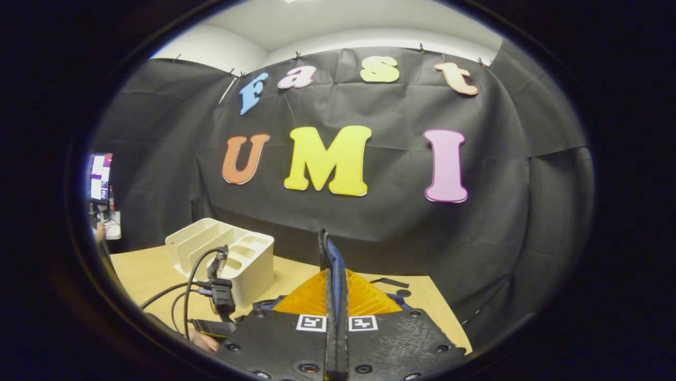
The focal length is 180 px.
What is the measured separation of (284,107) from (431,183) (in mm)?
793

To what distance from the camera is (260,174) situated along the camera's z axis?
77.6cm

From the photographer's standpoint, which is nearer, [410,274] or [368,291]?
[368,291]

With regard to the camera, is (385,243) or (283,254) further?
(283,254)

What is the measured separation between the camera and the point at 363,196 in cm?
62.8

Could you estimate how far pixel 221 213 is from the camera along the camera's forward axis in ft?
2.72

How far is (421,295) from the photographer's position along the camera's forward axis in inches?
18.22

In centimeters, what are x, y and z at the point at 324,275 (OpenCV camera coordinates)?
(-1.0, 7.3, 11.9)

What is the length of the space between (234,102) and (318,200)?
3.428 feet

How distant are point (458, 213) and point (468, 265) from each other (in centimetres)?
26.5

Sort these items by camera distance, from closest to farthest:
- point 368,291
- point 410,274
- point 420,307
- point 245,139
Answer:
point 368,291
point 420,307
point 410,274
point 245,139

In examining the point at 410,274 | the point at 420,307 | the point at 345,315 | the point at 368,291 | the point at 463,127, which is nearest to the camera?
the point at 345,315

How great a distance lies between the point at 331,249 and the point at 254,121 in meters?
0.97

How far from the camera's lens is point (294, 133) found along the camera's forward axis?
74.7cm

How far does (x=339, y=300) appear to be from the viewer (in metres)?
0.08

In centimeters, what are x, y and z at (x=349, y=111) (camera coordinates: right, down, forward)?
(5.0, -38.7, 68.3)

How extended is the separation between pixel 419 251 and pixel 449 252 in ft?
0.42

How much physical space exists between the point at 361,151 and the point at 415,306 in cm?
65.5

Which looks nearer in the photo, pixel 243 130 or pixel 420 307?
pixel 420 307

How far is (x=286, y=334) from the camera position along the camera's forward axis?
4.5 cm

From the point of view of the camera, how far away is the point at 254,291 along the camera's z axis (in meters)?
0.37

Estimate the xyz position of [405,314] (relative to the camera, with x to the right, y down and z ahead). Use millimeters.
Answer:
(33, 66, 58)

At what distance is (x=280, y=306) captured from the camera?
0.07 metres
